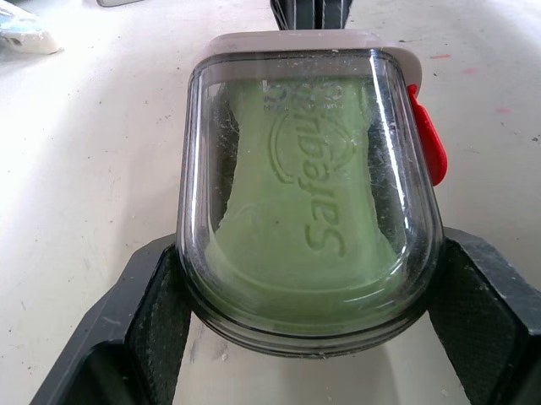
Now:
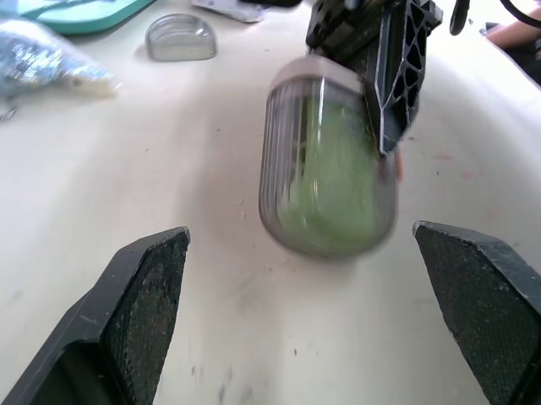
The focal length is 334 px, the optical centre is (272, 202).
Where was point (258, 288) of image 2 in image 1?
hidden
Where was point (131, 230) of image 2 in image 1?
[88, 190]
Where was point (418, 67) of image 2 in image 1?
out of view
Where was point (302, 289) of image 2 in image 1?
hidden
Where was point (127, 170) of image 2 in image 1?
[80, 127]
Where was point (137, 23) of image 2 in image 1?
out of view
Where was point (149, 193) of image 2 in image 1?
[105, 148]
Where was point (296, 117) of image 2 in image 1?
moved
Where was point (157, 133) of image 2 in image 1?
[111, 83]
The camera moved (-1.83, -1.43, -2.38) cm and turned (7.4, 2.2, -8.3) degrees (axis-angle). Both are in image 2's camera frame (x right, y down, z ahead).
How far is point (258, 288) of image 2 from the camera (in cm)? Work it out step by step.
In image 1: hidden, so can't triangulate
Depth by eye ≈ 15.9 cm
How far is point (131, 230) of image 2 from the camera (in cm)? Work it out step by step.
In image 1: (88, 190)
Lens distortion: small
With the camera's turn undone = (88, 190) rotated by (-7.4, -2.2, 8.3) degrees = (72, 205)
Shift in x = 72 − 131 = -59 px
Pixels from centre = 72 − 272 = -200 px
Depth = (focal length × move right − pixels from centre × move ahead) / shift = (334 × (-1.83) − (-200) × (-2.38)) / (-59) = (-611.22 − 476) / (-59) = -1087.22 / (-59) = 18.4 cm
